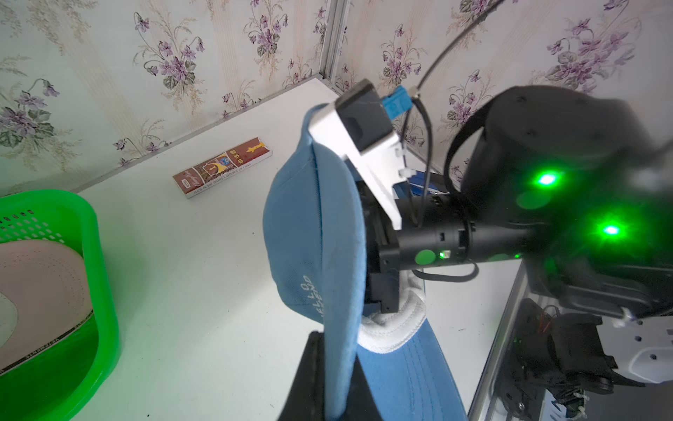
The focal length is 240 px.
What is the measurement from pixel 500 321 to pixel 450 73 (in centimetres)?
52.6

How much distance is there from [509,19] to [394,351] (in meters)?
0.610

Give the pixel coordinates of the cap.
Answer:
(313, 233)

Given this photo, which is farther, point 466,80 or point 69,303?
point 466,80

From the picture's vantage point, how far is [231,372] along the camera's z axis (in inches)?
13.16

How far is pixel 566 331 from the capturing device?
35.0 cm

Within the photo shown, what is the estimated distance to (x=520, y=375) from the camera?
397 mm

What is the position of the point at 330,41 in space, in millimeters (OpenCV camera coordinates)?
(-4, -459, 696)

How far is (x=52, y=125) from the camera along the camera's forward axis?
1.195 ft

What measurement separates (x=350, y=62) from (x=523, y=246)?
2.321 ft

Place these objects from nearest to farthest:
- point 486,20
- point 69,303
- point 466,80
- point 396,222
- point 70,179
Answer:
point 396,222 < point 69,303 < point 70,179 < point 486,20 < point 466,80

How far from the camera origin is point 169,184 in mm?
452

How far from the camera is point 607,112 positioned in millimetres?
126

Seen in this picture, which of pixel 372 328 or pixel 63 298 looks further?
pixel 63 298

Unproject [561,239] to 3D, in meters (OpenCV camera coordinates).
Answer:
(0.148, 0.019, 0.152)

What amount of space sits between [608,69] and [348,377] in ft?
2.166

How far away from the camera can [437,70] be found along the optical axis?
586 millimetres

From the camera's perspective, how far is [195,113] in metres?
0.527
